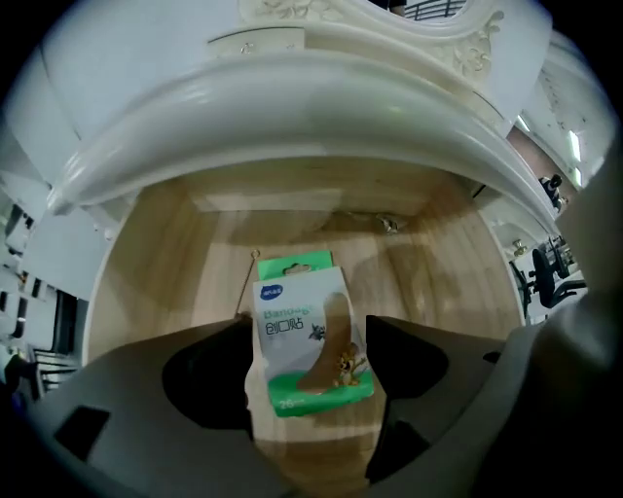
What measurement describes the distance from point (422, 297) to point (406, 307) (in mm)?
29

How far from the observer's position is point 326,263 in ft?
0.48

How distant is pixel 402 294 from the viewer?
0.507 feet

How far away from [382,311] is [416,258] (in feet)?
0.29

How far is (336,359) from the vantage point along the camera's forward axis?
0.310 feet

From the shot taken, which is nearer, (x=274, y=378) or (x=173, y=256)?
(x=274, y=378)

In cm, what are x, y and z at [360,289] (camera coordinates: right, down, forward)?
(5.6, 4.7, 15.8)

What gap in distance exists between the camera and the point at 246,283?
15.7cm

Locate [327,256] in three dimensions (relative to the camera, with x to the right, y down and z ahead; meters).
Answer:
(0.017, 0.009, 0.150)

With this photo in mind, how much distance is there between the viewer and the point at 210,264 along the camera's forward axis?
0.17 m

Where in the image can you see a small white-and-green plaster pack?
(307, 335)

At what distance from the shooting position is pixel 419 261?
0.17 m

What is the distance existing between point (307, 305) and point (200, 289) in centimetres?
13.8

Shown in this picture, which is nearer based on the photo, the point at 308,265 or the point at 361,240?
the point at 308,265

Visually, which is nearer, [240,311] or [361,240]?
[240,311]

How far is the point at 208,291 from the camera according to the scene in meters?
0.15

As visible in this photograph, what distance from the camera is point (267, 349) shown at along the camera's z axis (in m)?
0.10

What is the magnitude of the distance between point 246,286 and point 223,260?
49 mm
